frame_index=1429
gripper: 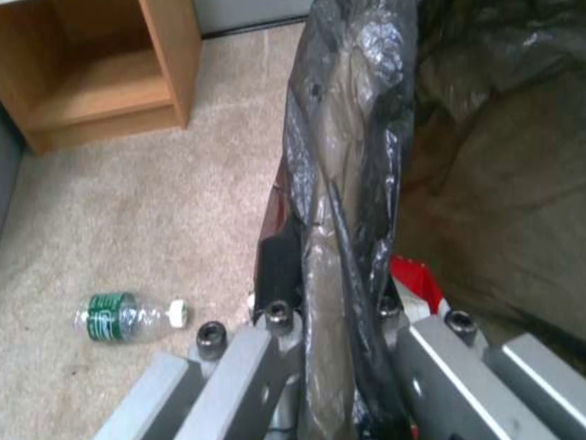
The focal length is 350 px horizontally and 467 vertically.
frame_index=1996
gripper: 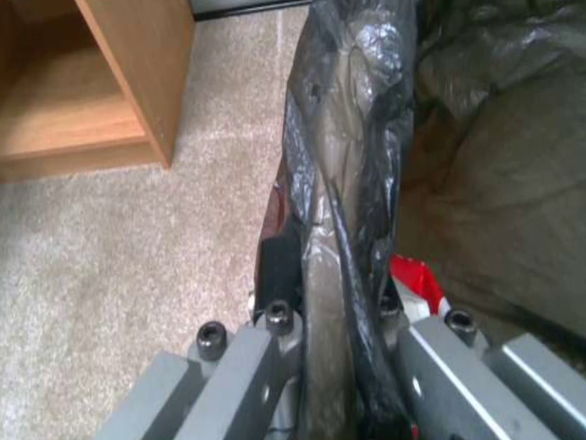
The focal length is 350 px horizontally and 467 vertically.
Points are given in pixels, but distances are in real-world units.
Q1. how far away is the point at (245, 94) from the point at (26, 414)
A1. 540mm

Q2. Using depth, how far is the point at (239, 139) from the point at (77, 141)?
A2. 291mm

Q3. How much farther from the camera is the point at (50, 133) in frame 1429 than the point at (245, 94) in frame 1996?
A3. 172mm

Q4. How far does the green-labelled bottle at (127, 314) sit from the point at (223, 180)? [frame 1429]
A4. 300mm

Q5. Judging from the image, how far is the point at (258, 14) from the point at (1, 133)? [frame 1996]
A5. 554mm

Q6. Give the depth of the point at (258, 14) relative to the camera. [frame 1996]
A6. 799mm

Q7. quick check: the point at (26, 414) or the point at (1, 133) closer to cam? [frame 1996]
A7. The point at (26, 414)

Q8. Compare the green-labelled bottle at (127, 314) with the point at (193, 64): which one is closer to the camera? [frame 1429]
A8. The green-labelled bottle at (127, 314)

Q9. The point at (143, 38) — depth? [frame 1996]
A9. 569mm

